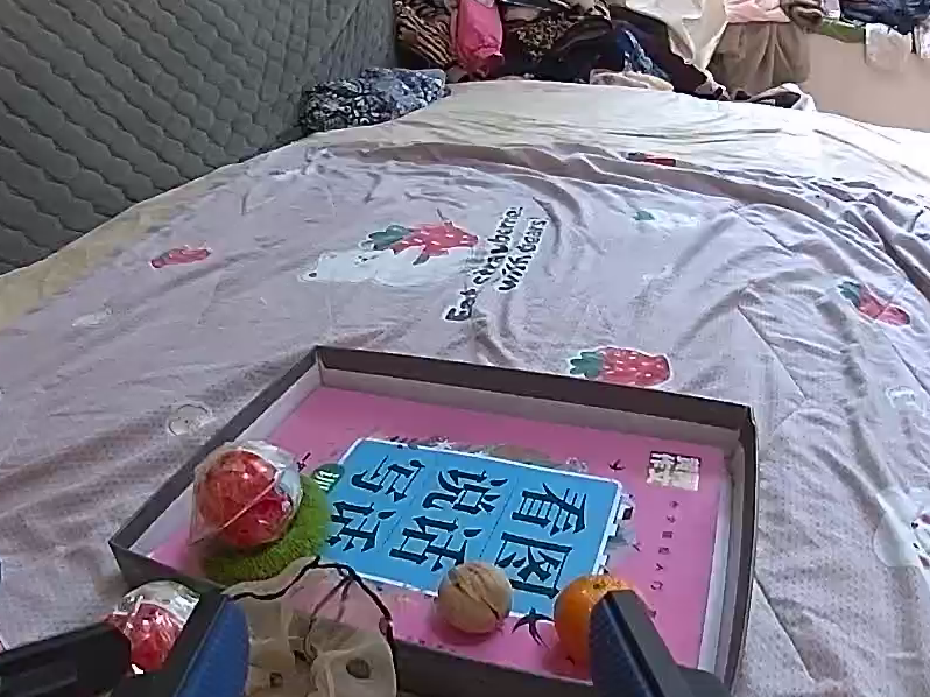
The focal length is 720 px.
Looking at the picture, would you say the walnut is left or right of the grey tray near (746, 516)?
Left.
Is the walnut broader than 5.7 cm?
No.
